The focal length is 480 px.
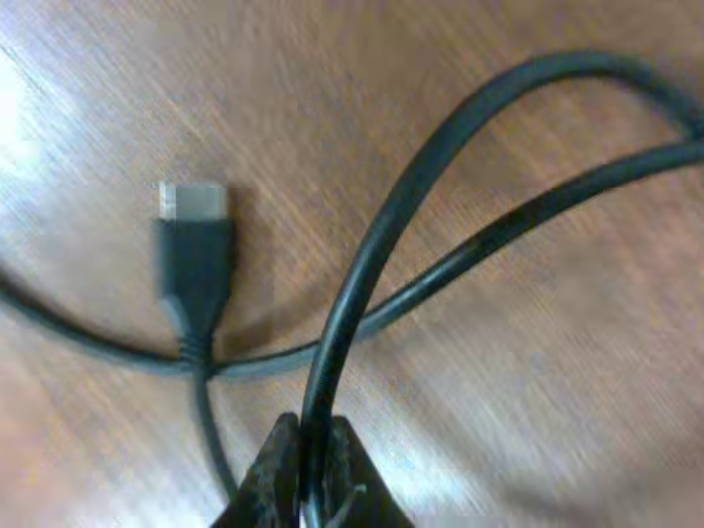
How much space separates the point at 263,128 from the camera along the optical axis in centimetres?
12.5

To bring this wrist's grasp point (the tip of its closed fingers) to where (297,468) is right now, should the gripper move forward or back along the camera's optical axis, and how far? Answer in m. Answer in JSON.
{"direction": "back", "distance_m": 0.025}

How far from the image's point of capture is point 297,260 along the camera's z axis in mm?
131

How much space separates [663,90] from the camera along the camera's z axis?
112 millimetres

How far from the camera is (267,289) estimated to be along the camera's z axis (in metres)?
0.134

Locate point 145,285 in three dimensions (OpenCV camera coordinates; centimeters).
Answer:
(-6.2, 0.6, 13.8)

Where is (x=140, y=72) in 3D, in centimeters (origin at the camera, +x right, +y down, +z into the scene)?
(-5.8, -5.3, 12.6)

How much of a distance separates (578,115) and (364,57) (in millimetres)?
53

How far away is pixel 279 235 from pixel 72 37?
80mm

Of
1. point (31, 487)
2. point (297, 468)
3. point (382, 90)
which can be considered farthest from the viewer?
point (31, 487)

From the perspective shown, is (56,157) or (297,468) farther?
(56,157)

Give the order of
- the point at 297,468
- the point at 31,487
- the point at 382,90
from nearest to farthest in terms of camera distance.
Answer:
the point at 297,468 → the point at 382,90 → the point at 31,487

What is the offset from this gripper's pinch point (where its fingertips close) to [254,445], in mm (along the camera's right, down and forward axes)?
(-23, 21, 50)

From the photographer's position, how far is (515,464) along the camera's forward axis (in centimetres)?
13.5

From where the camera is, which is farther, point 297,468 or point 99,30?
point 99,30

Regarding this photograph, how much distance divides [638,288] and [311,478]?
0.318ft

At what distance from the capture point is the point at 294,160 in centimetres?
12.6

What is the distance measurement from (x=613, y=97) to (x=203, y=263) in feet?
0.359

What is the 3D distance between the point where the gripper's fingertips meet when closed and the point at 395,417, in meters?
0.047

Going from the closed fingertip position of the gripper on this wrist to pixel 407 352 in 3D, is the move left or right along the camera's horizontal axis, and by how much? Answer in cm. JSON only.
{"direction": "right", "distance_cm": 2.2}

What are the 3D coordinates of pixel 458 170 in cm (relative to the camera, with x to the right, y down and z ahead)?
(2.6, -2.3, 12.1)

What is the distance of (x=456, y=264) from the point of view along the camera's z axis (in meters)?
0.113

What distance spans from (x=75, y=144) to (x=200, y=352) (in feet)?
0.232

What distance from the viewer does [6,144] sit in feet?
0.442

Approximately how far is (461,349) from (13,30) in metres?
0.154

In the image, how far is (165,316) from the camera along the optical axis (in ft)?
0.457

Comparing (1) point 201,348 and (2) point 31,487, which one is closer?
(1) point 201,348
